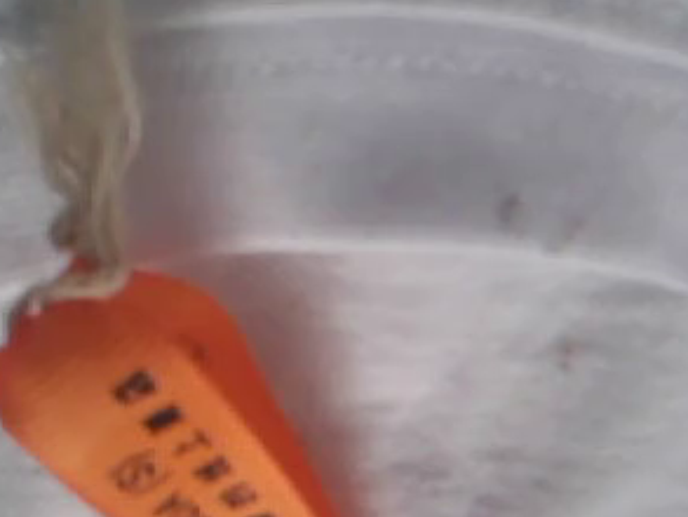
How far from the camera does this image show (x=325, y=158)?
0.289 ft

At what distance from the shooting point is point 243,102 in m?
0.086

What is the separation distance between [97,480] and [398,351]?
2.7 cm

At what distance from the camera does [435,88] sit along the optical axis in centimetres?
8.6

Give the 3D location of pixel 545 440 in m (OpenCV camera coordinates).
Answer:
(0.018, 0.016, 0.102)

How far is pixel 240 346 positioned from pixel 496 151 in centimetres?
2.5

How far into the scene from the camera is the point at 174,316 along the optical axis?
8.8cm

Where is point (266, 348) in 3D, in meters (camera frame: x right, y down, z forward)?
(-0.007, 0.008, 0.097)

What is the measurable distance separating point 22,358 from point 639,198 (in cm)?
4.9

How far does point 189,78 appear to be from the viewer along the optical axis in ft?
0.281

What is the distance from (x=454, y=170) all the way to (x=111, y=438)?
33mm

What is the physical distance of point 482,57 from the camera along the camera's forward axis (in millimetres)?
85

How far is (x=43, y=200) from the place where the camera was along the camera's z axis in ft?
0.296

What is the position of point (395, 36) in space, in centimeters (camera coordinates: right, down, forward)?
(0.4, -1.6, 8.5)

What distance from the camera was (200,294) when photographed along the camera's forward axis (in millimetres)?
92

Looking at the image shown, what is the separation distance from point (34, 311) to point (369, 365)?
0.093 feet

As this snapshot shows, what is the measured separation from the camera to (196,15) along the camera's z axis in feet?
0.275

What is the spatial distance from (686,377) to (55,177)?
0.055 metres
